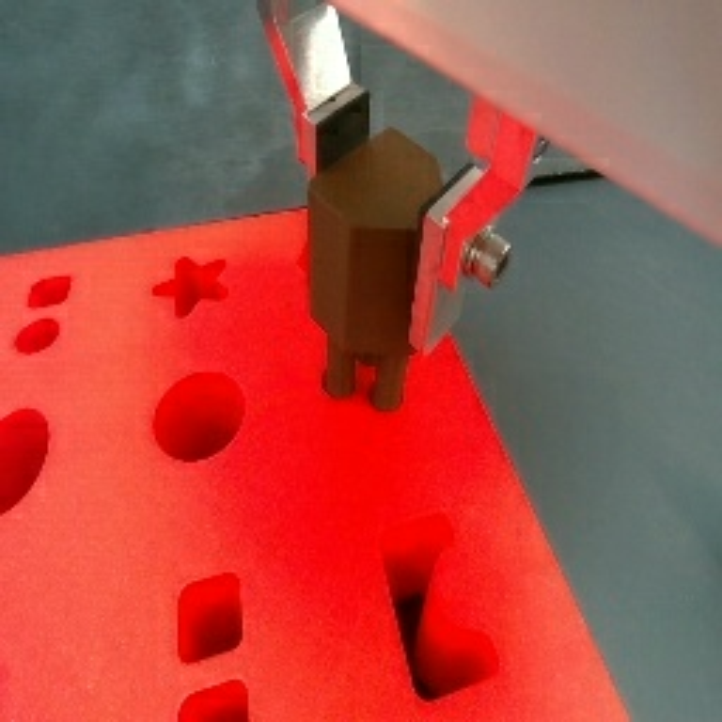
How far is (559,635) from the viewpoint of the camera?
0.13 m

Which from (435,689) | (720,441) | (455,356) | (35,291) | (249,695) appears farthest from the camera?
(720,441)

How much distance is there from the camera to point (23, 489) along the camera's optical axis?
18.1 centimetres

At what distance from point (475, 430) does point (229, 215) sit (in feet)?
0.77

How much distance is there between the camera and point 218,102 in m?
0.33

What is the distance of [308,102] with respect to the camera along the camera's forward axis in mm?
126

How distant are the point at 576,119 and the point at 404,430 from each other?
11.8 centimetres

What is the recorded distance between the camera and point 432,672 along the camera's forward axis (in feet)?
0.49

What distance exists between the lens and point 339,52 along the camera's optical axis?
0.13 meters

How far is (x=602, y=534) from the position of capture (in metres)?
0.21

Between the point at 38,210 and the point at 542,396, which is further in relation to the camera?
the point at 38,210

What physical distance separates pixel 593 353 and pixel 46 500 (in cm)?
28.7

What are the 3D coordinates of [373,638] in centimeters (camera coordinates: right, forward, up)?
(0.6, 13.0, -6.1)

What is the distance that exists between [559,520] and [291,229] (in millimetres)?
178

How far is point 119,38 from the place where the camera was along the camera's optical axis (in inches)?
12.21

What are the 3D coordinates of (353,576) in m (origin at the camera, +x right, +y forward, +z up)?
(0.000, 0.140, -0.051)

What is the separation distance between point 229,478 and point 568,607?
4.58 inches

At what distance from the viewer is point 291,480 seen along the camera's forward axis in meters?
0.16

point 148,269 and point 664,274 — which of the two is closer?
point 148,269

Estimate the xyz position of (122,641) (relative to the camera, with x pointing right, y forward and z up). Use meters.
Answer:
(-0.067, 0.127, -0.061)

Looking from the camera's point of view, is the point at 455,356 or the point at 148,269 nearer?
the point at 455,356

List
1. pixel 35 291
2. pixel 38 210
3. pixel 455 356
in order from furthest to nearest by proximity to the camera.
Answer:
pixel 38 210
pixel 35 291
pixel 455 356

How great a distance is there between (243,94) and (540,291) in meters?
0.24
